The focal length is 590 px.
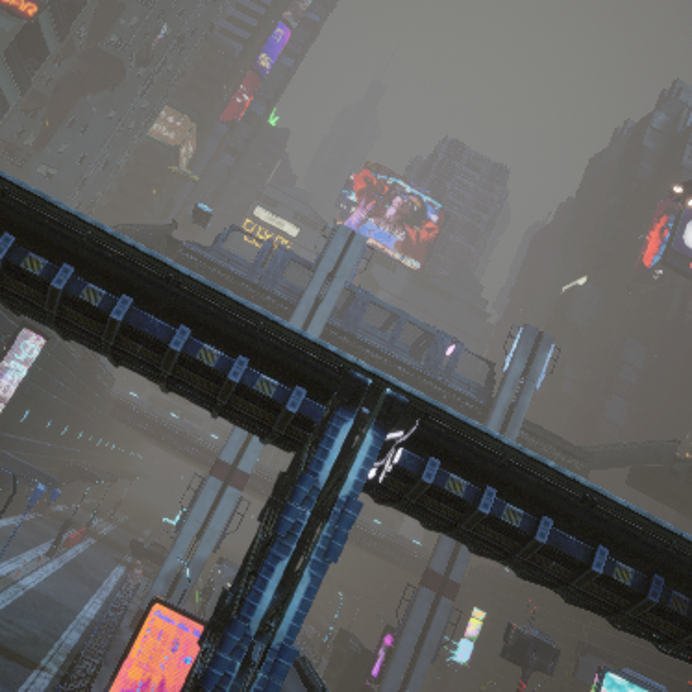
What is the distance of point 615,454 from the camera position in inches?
1675

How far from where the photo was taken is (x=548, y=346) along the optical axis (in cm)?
4099

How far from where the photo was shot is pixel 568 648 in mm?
43590

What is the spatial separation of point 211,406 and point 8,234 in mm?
5488

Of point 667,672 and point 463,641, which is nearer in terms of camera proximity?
point 667,672

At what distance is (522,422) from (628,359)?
4430cm

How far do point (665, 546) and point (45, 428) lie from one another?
123 ft

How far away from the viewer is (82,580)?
115ft

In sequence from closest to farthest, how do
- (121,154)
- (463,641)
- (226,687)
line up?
(226,687) → (463,641) → (121,154)

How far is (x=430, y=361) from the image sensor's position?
39.9 meters

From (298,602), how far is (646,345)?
80.8m

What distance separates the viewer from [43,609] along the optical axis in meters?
26.7

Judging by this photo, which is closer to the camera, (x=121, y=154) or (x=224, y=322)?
(x=224, y=322)

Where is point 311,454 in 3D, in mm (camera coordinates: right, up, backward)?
(-819, -2360, -12895)

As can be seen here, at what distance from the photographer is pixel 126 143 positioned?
6589cm

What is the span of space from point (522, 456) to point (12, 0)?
49490 millimetres

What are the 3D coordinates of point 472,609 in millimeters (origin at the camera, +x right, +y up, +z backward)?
(11310, -24435, -56753)

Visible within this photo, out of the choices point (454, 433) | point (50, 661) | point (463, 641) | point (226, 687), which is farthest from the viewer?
point (463, 641)

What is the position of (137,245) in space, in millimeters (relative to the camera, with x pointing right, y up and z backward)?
(-4162, 1993, -11292)

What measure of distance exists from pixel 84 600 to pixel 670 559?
2963 cm

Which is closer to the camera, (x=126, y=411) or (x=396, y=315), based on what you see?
(x=396, y=315)

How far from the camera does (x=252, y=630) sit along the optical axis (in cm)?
1099

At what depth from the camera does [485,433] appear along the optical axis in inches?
500
